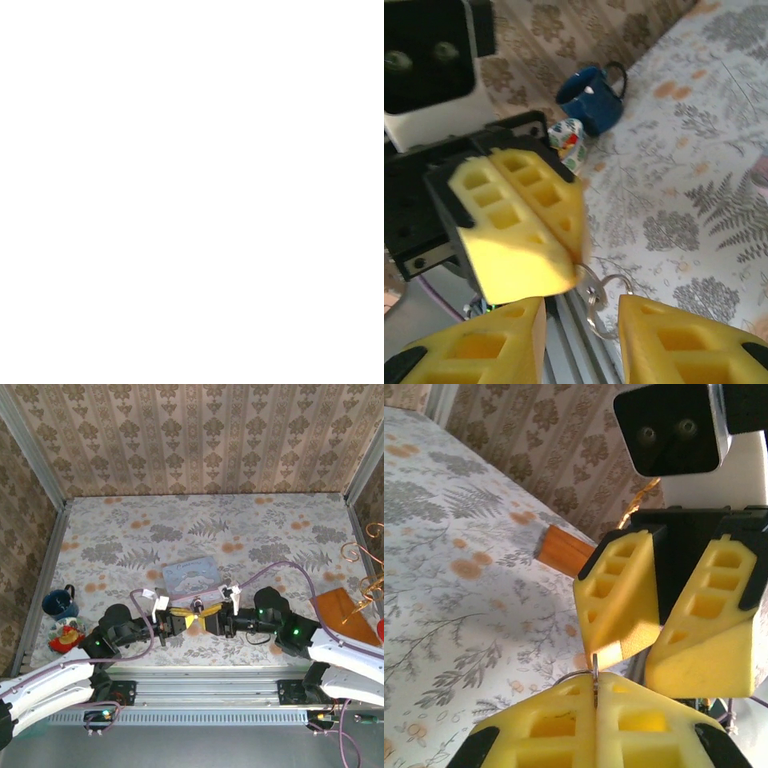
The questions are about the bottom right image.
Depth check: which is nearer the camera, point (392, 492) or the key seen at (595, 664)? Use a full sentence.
Out of point (392, 492) and the key seen at (595, 664), closest to the camera is the key seen at (595, 664).
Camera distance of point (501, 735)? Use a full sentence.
Looking through the camera, point (501, 735) is about 6.2 cm away.
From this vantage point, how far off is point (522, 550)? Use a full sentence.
The range from the camera to point (522, 550) is 52.8 cm.
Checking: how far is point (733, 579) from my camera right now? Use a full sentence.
Point (733, 579) sits 10.5 cm from the camera.
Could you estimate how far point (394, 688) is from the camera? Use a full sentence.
The camera is separated from point (394, 688) by 26.3 cm.
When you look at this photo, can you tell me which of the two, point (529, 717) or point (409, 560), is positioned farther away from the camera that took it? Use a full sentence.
In terms of distance to the camera, between point (529, 717) and point (409, 560) the larger belongs to point (409, 560).
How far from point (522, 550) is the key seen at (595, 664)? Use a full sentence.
As the crow flies, the key seen at (595, 664) to point (522, 550) is 44.4 cm.
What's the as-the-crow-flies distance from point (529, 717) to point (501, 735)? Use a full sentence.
The Euclidean distance from point (529, 717) to point (501, 735) measures 0.9 cm.
